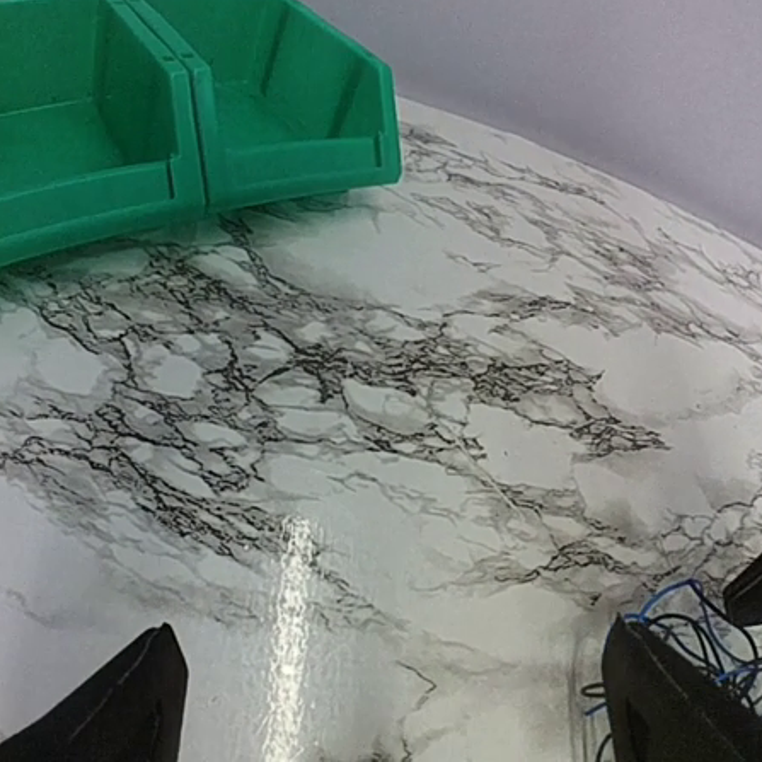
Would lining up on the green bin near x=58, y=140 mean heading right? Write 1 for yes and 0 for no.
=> 0
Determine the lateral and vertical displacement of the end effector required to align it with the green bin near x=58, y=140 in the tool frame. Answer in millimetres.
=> 197 millimetres to the left, 89 millimetres up.
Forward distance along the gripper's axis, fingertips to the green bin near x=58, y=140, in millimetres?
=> 251 millimetres.
